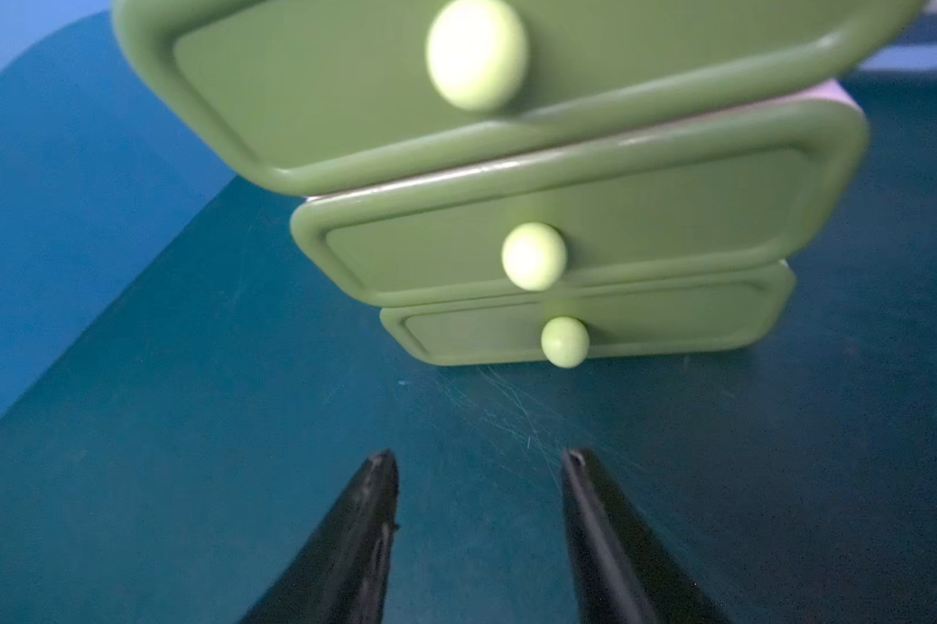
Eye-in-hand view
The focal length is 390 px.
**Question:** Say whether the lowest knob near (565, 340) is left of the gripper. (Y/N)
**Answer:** N.

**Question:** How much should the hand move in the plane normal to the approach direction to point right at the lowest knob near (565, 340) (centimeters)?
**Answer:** Right by 4.6cm, down by 2.3cm.

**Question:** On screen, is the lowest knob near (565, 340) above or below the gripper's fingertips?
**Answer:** Above.

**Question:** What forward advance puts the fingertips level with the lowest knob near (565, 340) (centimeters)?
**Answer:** 8.9cm.

